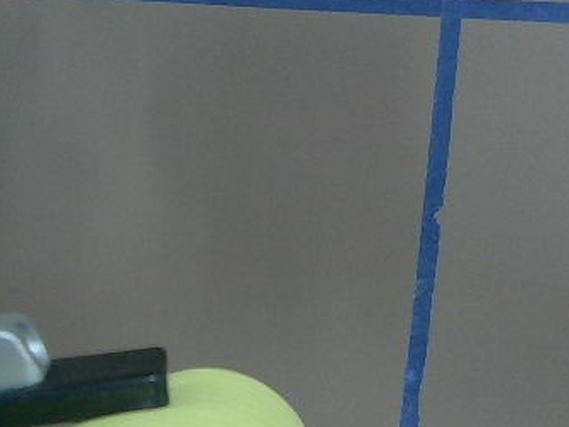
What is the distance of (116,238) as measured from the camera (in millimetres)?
435

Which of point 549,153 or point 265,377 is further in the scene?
point 265,377

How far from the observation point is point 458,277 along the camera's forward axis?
0.388 m

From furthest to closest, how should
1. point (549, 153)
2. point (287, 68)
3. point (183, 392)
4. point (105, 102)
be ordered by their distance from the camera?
point (105, 102) → point (287, 68) → point (549, 153) → point (183, 392)

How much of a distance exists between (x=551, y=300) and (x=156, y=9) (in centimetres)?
25.3

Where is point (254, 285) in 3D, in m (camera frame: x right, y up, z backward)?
(-0.016, -0.038, -0.416)

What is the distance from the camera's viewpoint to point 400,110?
1.275 ft

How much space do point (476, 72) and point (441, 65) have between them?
0.058 feet

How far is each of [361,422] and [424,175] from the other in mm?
130

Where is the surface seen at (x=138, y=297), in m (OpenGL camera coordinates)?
(-0.080, -0.045, -0.435)

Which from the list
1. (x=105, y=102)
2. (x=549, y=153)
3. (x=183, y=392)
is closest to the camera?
(x=183, y=392)

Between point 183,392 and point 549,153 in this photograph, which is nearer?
point 183,392

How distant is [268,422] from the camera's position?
176 millimetres

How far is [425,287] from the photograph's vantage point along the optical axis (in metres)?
0.393

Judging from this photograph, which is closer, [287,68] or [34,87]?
[287,68]

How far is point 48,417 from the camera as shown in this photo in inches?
6.53

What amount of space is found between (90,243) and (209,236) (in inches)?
2.75

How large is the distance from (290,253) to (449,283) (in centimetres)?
8.3

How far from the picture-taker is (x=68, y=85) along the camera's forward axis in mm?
435

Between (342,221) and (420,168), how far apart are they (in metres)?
0.048

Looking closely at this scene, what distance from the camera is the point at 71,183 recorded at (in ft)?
1.442

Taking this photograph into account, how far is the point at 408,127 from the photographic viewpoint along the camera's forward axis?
1.274 ft

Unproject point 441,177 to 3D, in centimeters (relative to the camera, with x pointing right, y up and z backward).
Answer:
(7.8, 1.8, -38.6)
